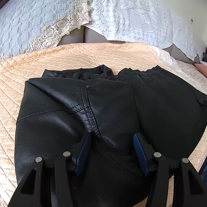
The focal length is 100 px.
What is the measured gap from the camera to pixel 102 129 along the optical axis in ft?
0.36

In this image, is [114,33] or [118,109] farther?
[114,33]

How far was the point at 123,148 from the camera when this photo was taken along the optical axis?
4.03 inches

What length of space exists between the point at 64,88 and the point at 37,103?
0.04m

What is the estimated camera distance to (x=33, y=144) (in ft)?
0.29

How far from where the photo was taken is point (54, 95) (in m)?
0.13

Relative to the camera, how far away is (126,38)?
1.455 ft

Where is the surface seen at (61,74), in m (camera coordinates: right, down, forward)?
(-0.097, -0.065, 0.204)

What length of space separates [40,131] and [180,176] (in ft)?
0.47

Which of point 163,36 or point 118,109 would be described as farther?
point 163,36

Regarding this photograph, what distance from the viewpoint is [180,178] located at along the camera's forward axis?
0.125ft

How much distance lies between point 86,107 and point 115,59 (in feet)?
1.04

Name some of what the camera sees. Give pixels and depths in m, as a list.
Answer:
- peach quilted bedspread (32,66): 0.301 m
- grey headboard (81,37): 0.413 m

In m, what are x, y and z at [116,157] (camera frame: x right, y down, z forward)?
(0.013, 0.059, 0.098)

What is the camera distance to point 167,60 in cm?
42.3

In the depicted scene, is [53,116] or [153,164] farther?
[53,116]

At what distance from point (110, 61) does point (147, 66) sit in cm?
15.3

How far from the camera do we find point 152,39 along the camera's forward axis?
48.6cm
